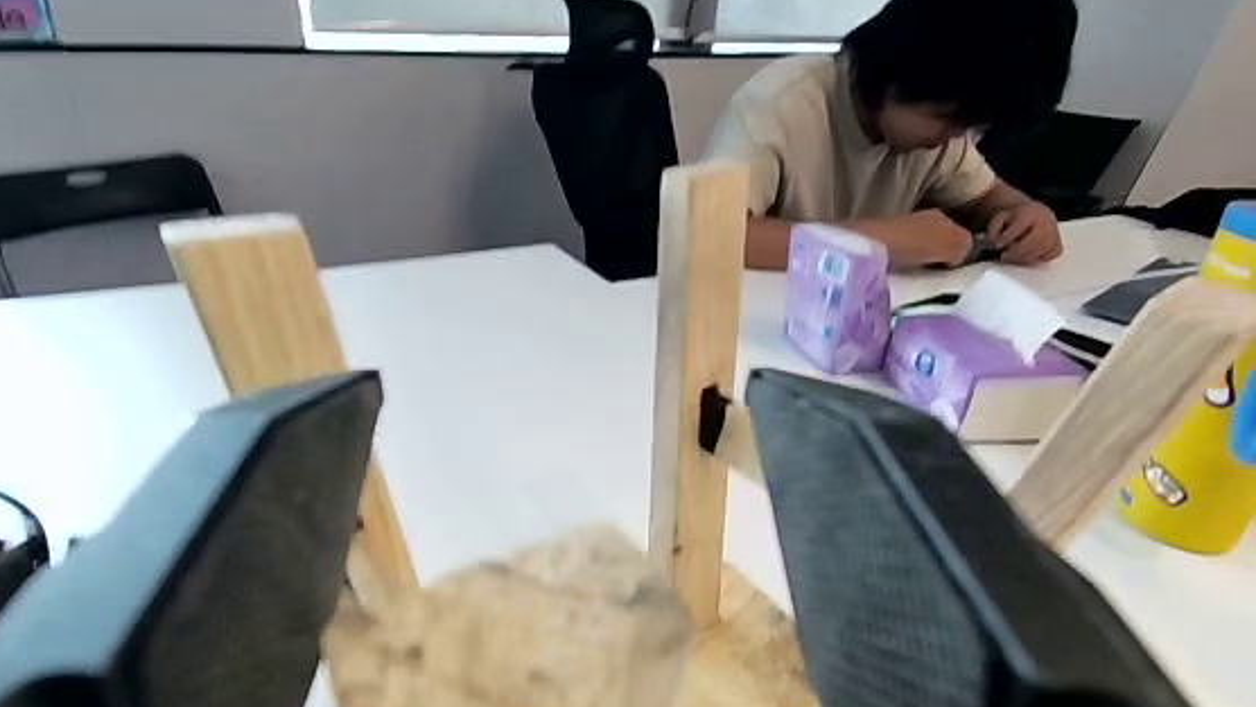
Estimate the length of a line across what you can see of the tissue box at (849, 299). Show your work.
Actual size ≈ 9.0 cm
Edge pixels: (789, 299), (888, 299)
Size in the image = 888 - 789 = 99 px
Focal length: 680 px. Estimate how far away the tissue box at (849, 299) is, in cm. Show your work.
Depth = focal length × actual size / size in the image = 680 × 9.0 / 99 = 61.8 cm
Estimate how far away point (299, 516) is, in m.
0.077
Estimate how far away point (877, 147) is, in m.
1.023
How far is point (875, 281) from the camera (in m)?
0.614
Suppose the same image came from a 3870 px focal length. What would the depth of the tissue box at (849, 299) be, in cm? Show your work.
Depth = focal length × actual size / size in the image = 3870 × 9.0 / 99 = 351.8 cm
